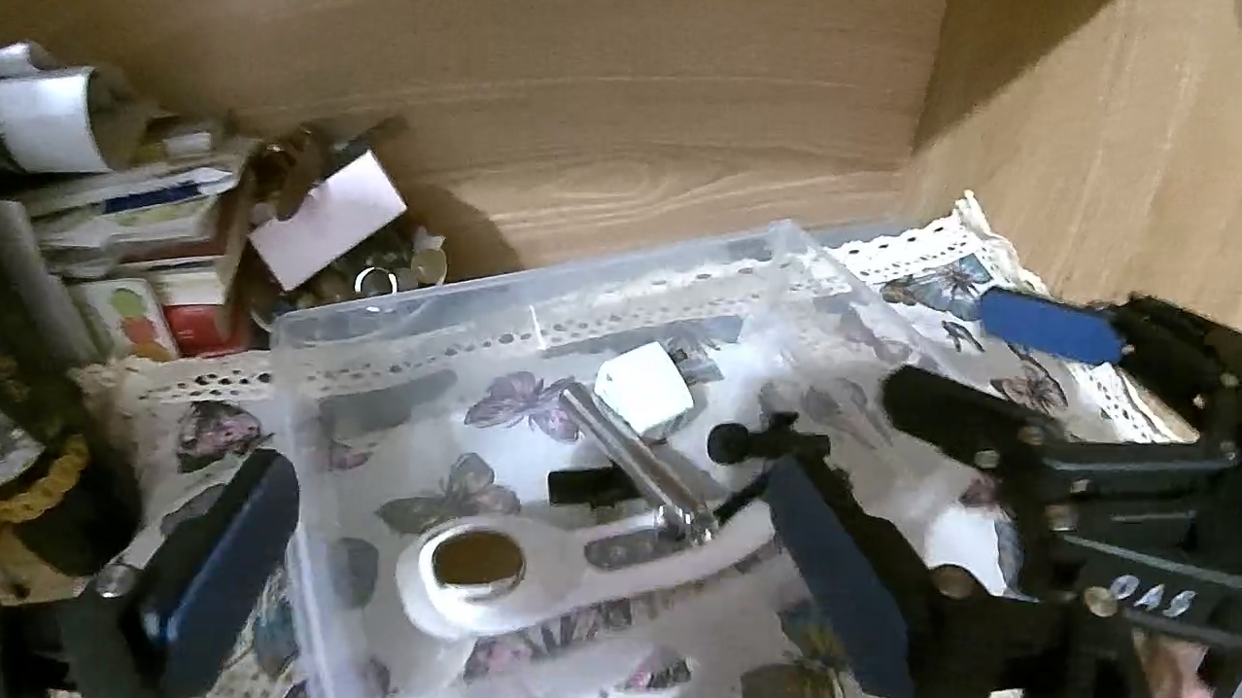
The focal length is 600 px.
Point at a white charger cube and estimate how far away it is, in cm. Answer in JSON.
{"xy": [640, 382], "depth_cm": 25.4}
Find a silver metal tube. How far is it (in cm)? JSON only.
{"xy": [683, 513], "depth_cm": 20.4}
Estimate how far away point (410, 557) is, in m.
0.181
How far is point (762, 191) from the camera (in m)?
0.419
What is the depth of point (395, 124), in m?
0.318
